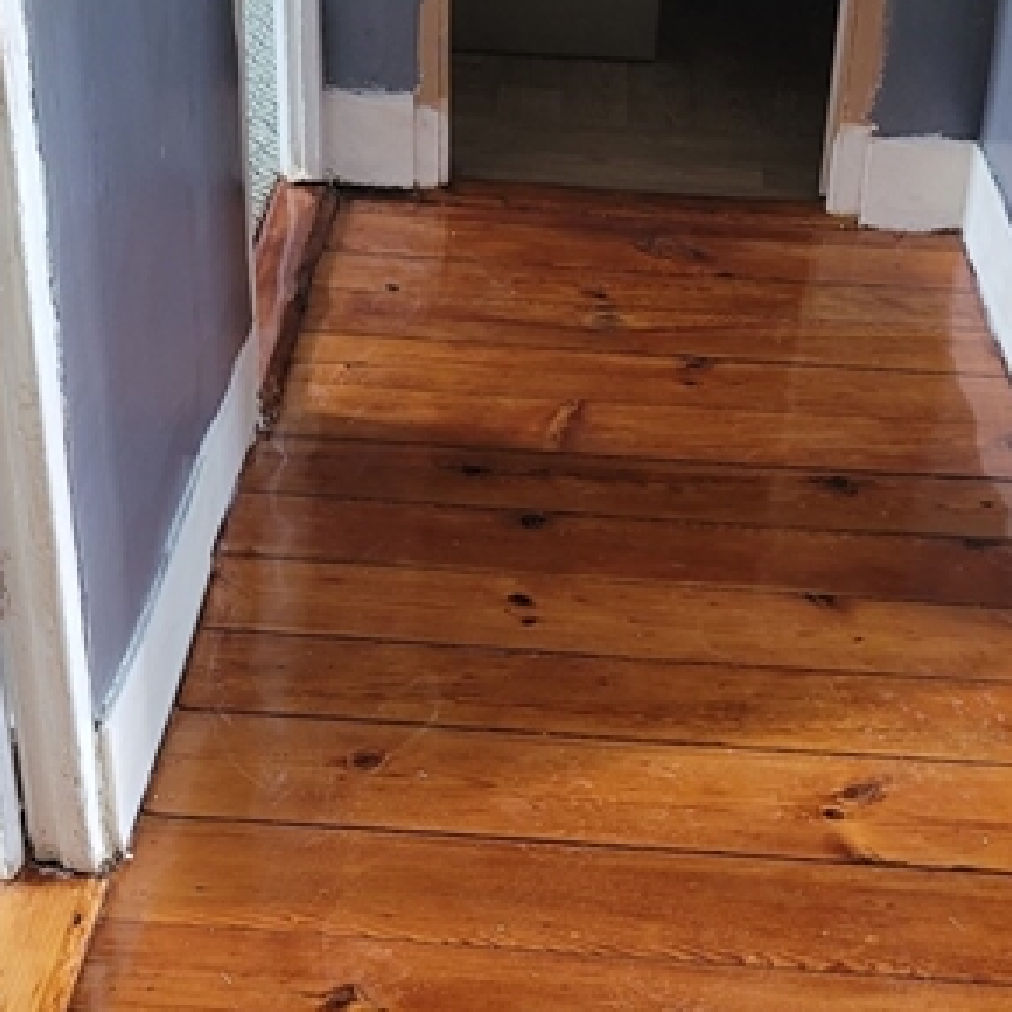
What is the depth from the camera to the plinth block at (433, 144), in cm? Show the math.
Edges: (431, 101), (431, 190)
Physical span across the view ≈ 15.1 cm
Apparent span = 190 - 101 = 89 px
Focal length ≈ 2020 px
Distance from the camera = focal length × physical span / apparent span = 2020 × 15.1 / 89 = 342.7 cm
